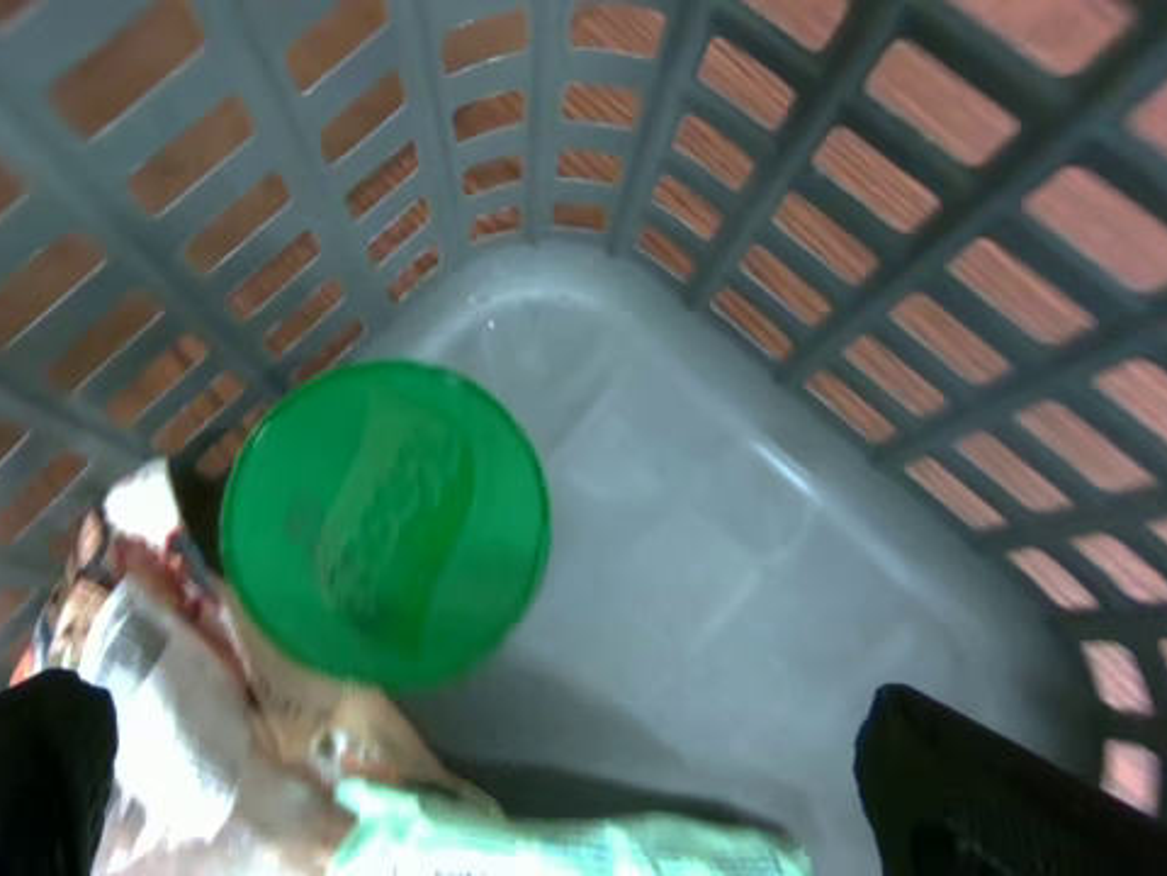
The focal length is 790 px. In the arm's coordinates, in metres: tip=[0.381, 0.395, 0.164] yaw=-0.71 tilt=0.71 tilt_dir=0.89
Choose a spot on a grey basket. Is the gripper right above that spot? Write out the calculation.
Grey basket: at (171, 312)
Going straight down, the gripper lands at: (489, 677)
Gap right in the image ≈ -0.067 m
Gap up in the image ≈ 0.077 m
Image right, in the arm's axes = (cos(yaw), sin(yaw)) = (cos(-0.71), sin(-0.71)) = (0.758, -0.652)
Image up, in the arm's axes = (-sin(yaw), cos(yaw)) = (0.652, 0.758)
Move = gap right · image right + gap up · image up = -0.067 · (0.758, -0.652) + 0.077 · (0.652, 0.758) = (-0.001, 0.102) m
New position = tip + move = (0.381, 0.395) + (-0.001, 0.102) = (0.380, 0.497) m
Length of the move = √((-0.001)² + 0.102²) = 0.102 m
Lined up (within 0.02 m)? 0.102 ≥ 0.02, so no
